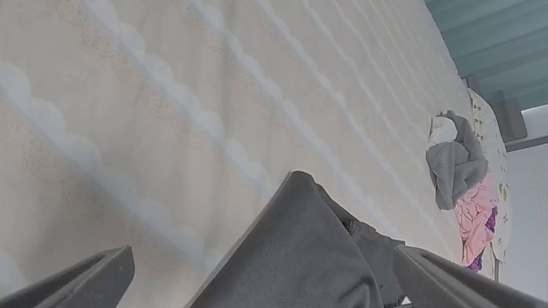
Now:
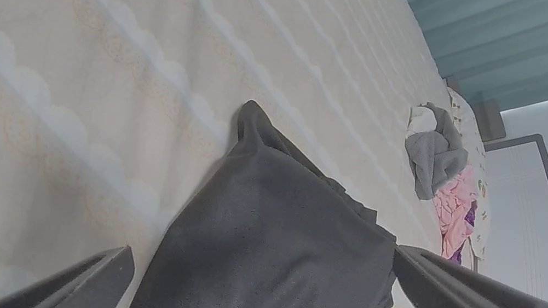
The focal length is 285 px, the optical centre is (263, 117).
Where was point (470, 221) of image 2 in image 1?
[490, 228]
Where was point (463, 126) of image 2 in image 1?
[484, 128]
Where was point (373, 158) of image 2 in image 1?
[394, 175]
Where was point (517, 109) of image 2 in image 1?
[538, 107]
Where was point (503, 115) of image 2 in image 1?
[524, 114]
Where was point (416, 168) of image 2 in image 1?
[436, 179]
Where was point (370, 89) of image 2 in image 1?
[391, 106]
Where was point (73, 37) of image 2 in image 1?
[116, 99]
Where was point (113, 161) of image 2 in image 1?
[162, 212]
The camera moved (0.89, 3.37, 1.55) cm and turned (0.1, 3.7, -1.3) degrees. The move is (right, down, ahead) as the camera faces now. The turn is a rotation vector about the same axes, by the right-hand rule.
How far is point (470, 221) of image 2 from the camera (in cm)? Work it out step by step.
In image 1: (490, 228)
Lens distortion: too large to triangulate
Depth by eye: about 65.1 cm
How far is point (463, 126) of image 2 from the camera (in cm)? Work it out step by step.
In image 1: (484, 128)
Lens distortion: too large to triangulate
Depth by eye: about 115.0 cm
